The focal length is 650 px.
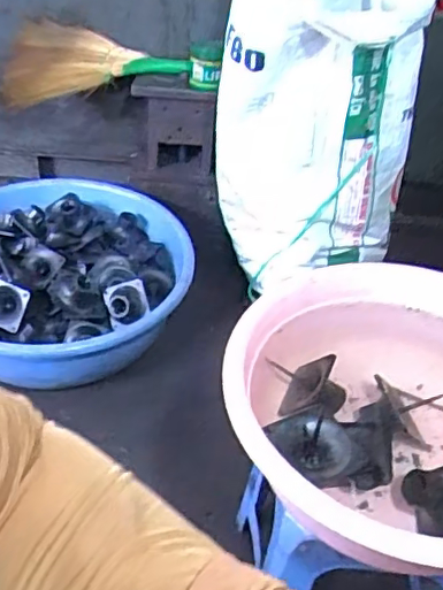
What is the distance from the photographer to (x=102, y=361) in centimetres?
133.6

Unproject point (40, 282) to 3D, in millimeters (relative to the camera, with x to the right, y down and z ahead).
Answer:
(-396, -28, 1418)

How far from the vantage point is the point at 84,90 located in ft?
5.120

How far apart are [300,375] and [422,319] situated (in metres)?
0.201

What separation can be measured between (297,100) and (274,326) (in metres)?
0.662

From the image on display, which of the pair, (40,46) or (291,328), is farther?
(40,46)

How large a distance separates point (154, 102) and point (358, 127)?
1.829ft

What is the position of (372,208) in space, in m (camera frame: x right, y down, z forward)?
(0.345, -0.198, 1.515)

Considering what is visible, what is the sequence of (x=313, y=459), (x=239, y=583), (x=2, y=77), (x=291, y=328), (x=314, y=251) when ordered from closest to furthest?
(x=239, y=583), (x=313, y=459), (x=291, y=328), (x=314, y=251), (x=2, y=77)

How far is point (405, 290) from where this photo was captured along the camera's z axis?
0.927 m

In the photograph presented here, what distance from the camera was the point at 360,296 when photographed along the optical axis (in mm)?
932

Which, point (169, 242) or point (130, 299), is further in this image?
point (169, 242)

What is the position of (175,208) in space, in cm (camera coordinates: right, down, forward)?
(-12.8, -24.0, 181.5)

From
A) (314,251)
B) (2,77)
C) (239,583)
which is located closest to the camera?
(239,583)

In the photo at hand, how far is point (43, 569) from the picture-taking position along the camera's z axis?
0.287 metres

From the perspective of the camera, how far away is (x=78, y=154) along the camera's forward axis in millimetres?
1909

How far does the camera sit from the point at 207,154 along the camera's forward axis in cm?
169.4

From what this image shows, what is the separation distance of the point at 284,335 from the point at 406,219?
1.312 meters

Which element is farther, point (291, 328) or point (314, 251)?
point (314, 251)

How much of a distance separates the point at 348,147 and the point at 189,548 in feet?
3.885

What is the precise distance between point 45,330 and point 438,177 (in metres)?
1.285

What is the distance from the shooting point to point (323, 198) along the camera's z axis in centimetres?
145.1

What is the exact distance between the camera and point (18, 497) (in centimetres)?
30.5
